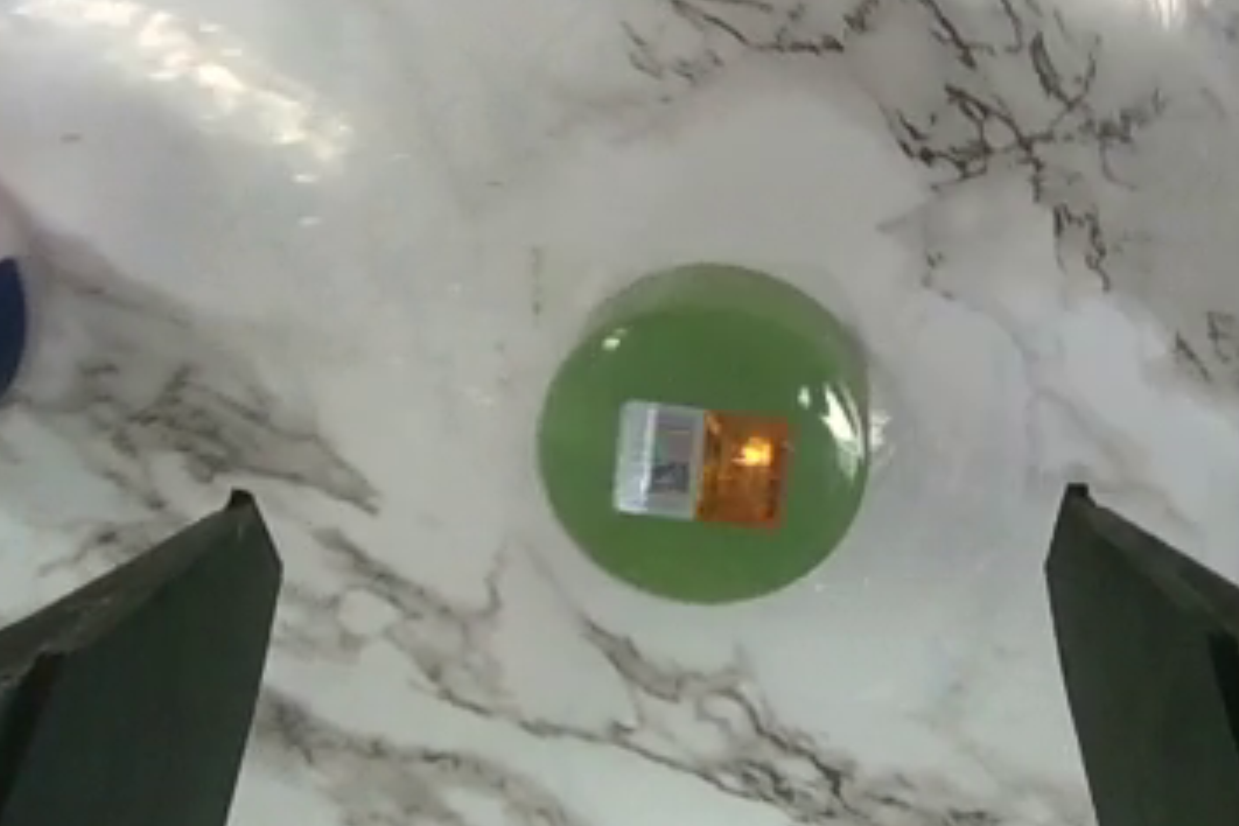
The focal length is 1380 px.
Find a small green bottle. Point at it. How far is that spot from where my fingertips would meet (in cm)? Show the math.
Where the fingertips would meet: at (656, 543), depth ~ 14.9 cm
Small green bottle: at (708, 404), depth ~ 20.0 cm
Forward = object depth - fingertip depth = 20.0 - 14.9 = 5.1 cm
Right of the fingertips ~ 0.5 cm
Down from the fingertips ~ -1.3 cm
Distance = sqrt(forward**2 + right**2 + down**2) = sqrt(5.1**2 + 0.5**2 + (-1.3)**2) = 5.3 cm
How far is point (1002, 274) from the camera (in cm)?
20.8
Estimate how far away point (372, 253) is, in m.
0.214
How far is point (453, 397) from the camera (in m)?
0.222
